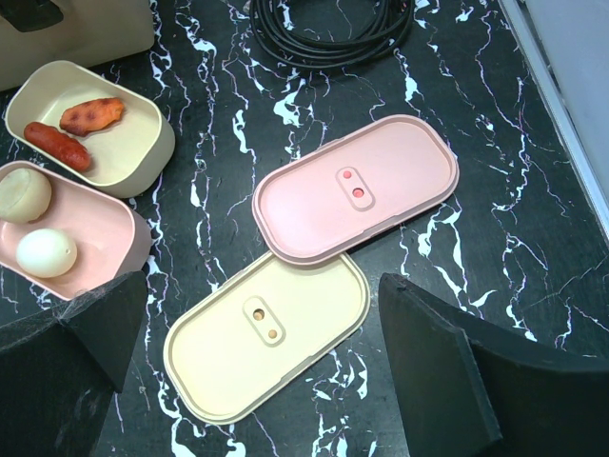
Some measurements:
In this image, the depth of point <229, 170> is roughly 41.8 centimeters.
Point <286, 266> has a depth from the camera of 37.3 centimeters.
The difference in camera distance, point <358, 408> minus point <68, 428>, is 24.4 centimeters.
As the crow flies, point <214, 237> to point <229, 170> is 7.1 centimeters.
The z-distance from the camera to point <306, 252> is 36.3 centimeters.
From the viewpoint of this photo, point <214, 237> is 39.7 centimeters away.
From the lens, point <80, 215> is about 41.8 centimeters away.
